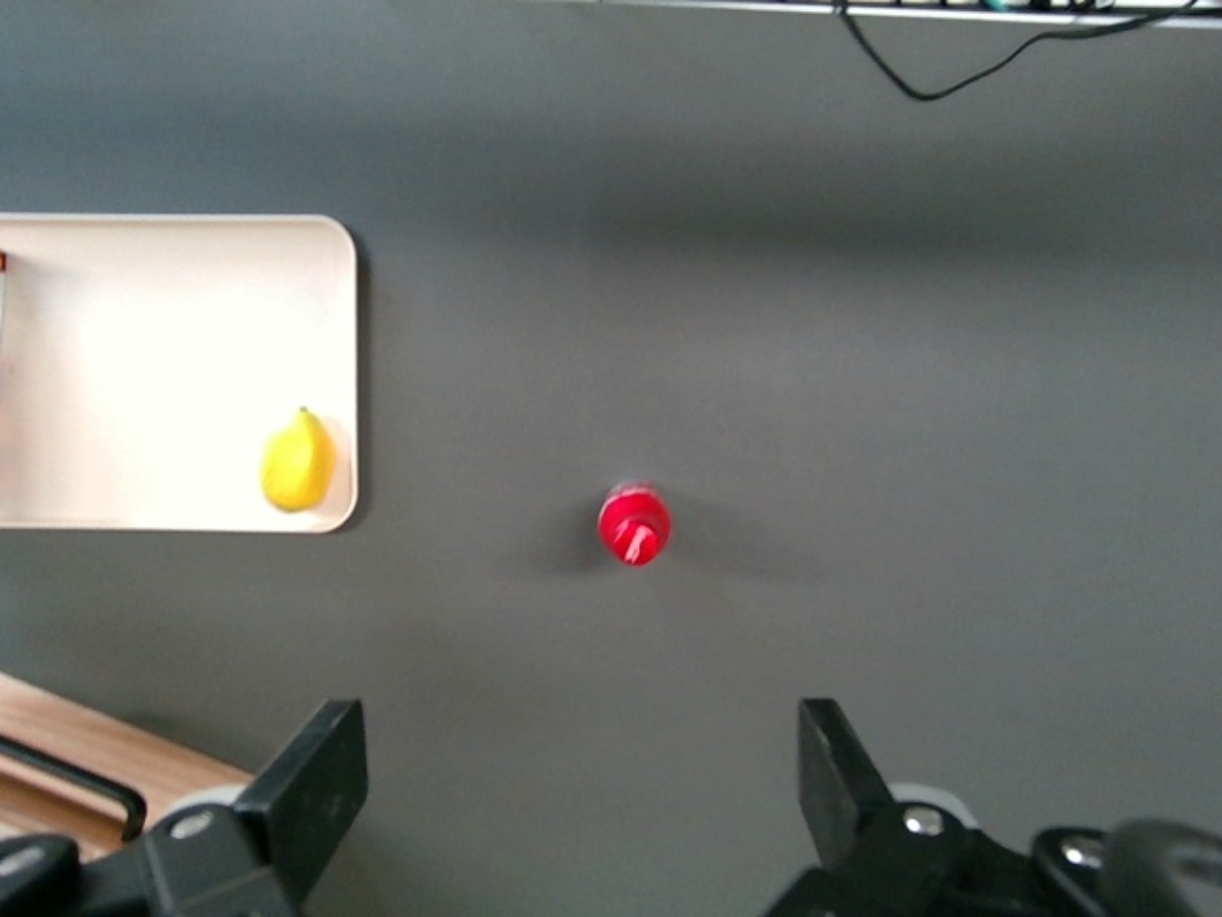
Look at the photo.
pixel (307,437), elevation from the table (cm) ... 3
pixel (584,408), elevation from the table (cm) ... 0
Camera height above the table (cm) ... 63
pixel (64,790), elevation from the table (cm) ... 12
